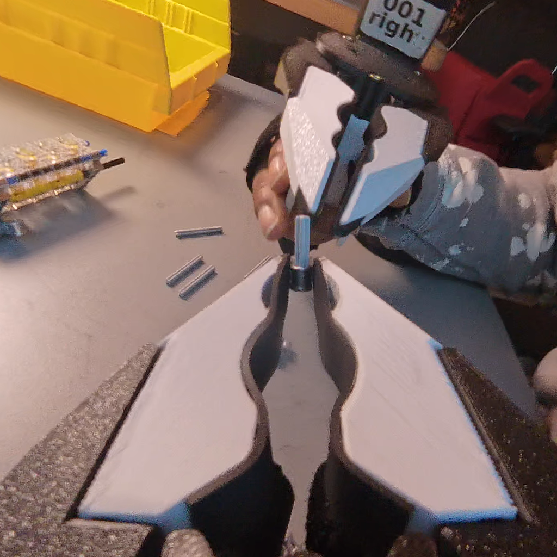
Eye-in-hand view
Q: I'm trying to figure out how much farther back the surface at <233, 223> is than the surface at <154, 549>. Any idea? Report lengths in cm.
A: 31.8 cm
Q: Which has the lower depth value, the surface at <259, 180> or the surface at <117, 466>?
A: the surface at <117, 466>
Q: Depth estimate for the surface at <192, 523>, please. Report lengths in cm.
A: 6.2 cm
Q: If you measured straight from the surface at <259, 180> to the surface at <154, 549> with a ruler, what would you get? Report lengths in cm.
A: 19.4 cm
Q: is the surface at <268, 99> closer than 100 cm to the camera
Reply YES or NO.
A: YES
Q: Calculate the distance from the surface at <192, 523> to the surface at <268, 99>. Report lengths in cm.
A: 67.3 cm
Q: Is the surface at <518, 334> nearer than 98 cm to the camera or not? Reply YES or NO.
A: YES
